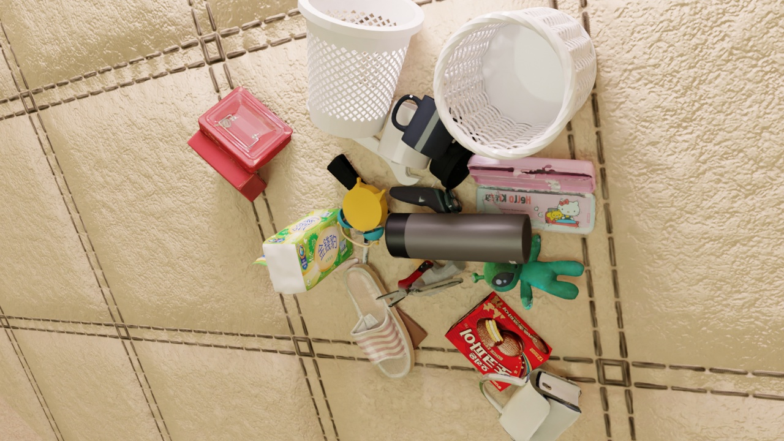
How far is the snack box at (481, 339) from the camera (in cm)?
107.4
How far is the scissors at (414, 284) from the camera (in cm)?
106.3
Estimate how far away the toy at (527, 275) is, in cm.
97.9
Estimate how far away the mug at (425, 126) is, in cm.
87.3
